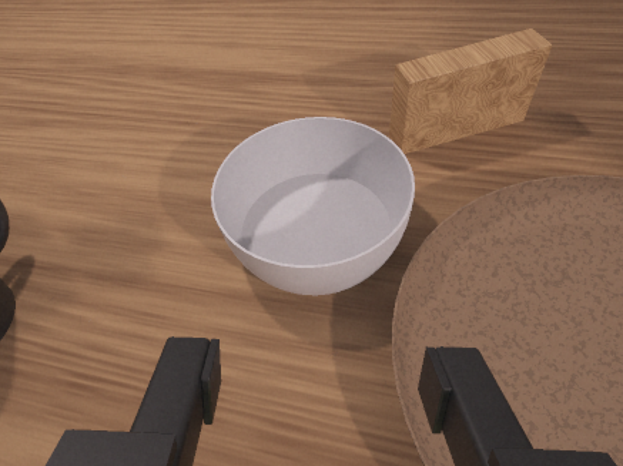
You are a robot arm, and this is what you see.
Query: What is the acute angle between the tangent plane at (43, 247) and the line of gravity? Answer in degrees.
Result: 90
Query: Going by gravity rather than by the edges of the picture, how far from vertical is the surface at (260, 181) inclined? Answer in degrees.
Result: 19
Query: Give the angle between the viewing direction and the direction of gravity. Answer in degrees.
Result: 37
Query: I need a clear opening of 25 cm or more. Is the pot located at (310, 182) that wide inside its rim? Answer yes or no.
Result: no
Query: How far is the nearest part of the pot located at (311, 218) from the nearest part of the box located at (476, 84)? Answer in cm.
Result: 4
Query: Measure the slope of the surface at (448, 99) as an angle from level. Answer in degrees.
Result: 90
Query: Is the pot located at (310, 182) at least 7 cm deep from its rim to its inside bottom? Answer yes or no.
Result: no
